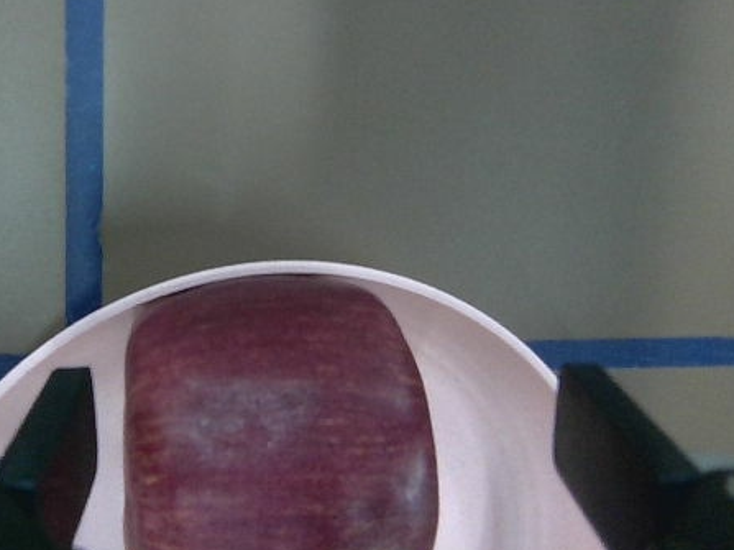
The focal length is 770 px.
> how far is the hand from the plate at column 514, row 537 at the finger tips
(Unit: centimetres) Tell me briefly.
It measures 12.0 centimeters.
> how far is the hand from the apple at the finger tips
(Unit: centimetres) Tell me briefly.
It measures 1.9 centimeters.
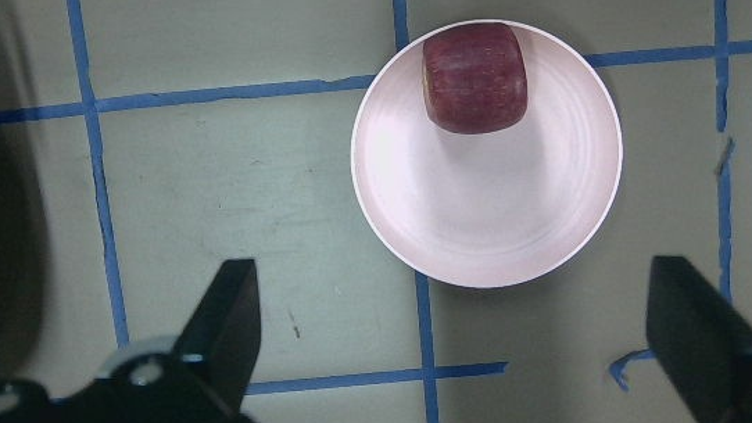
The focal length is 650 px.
> how far is the hand from the apple at the finger tips
(Unit: centimetres) Tell me briefly.
It measures 26.4 centimeters.
> how far is the hand from the plate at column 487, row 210 at the finger tips
(Unit: centimetres) Tell me briefly.
It measures 34.7 centimeters.
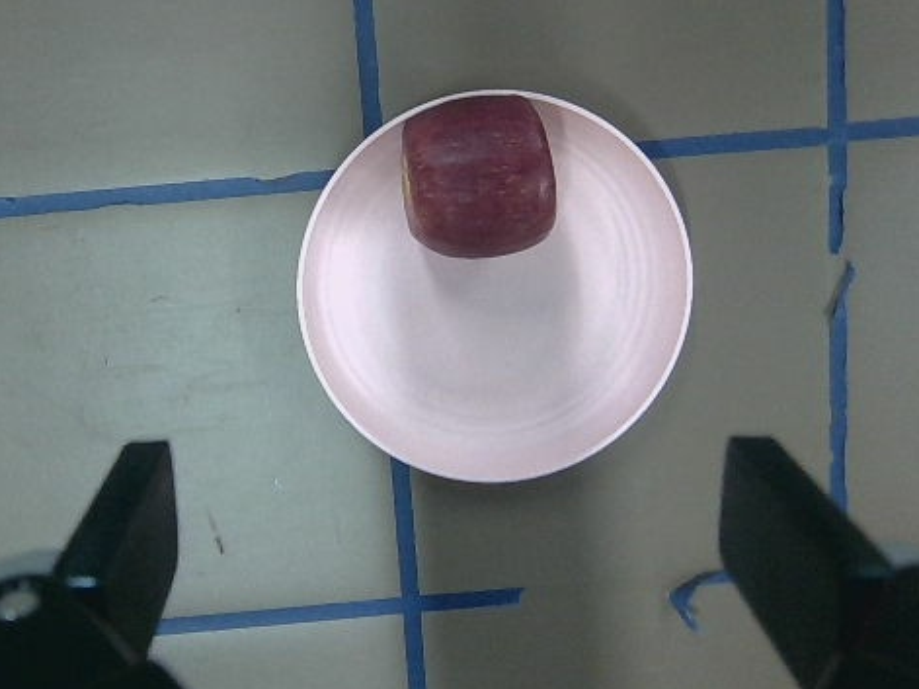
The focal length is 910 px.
> how far is the hand from the apple at the finger tips
(Unit: centimetres) Tell me briefly.
It measures 24.5 centimeters.
> how far is the hand from the plate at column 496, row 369 at the finger tips
(Unit: centimetres) Tell me briefly.
It measures 33.2 centimeters.
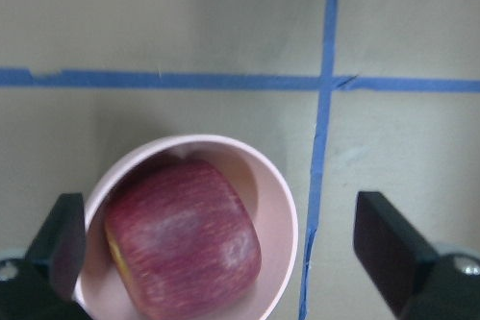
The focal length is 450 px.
> how far is the hand from the apple at the finger tips
(Unit: centimetres) Tell me briefly.
It measures 7.5 centimeters.
